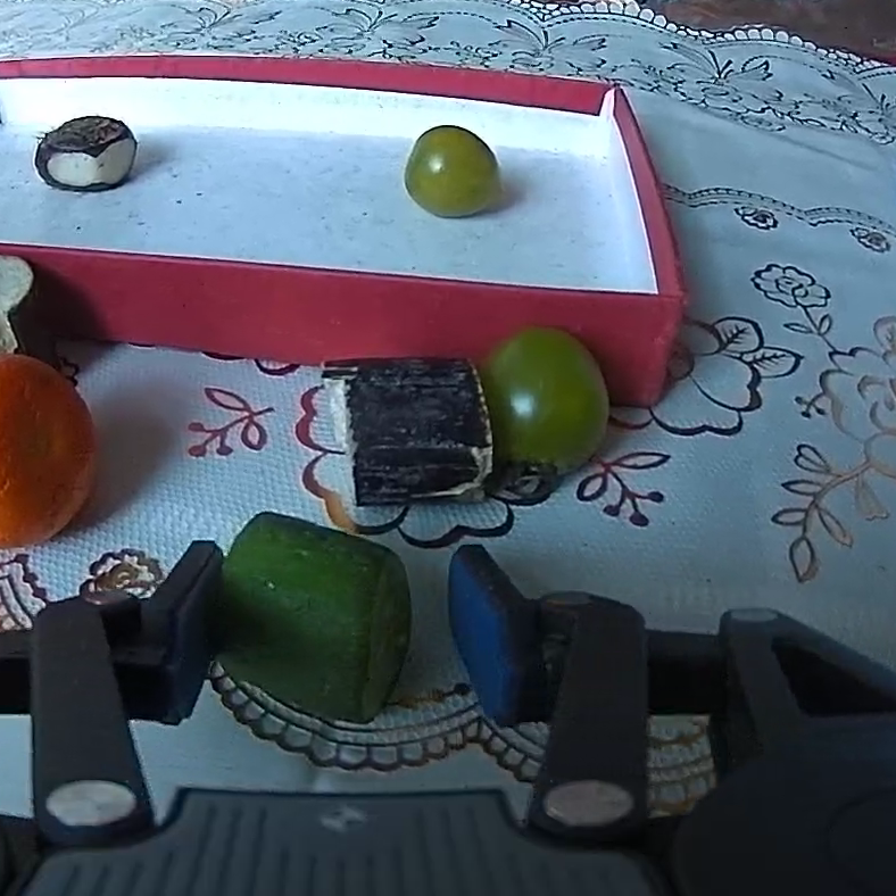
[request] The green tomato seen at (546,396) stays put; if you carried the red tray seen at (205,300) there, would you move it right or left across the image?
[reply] right
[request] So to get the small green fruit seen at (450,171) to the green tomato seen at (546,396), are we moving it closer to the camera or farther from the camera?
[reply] closer
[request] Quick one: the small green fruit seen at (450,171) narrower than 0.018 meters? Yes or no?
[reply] No
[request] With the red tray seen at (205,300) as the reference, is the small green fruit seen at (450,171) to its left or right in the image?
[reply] right
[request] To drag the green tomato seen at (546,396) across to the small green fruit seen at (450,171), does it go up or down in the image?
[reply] up
